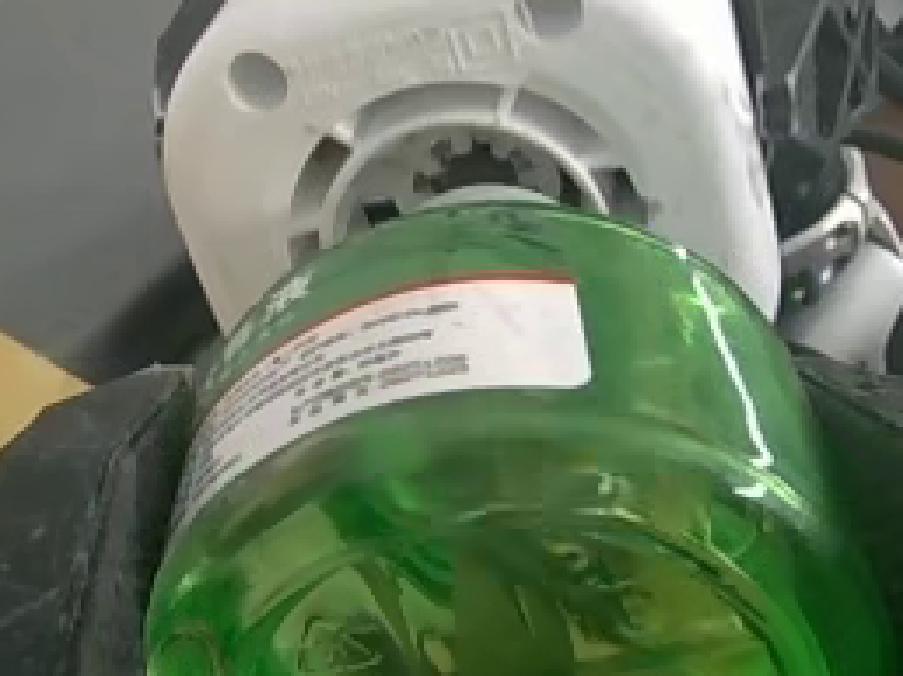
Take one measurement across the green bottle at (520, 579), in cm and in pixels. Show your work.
Physical size ≈ 3.8 cm
Edge pixels: (159, 579), (866, 579)
Size in pixels = 866 − 159 = 707 px
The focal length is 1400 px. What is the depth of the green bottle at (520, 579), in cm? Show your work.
Depth = focal length × physical size / size in pixels = 1400 × 3.8 / 707 = 7.5 cm
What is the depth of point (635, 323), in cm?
8.1
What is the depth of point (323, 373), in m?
0.080
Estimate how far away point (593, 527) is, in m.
0.071
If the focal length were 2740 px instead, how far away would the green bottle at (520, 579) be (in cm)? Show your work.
Depth = focal length × physical size / size in pixels = 2740 × 3.8 / 707 = 14.7 cm
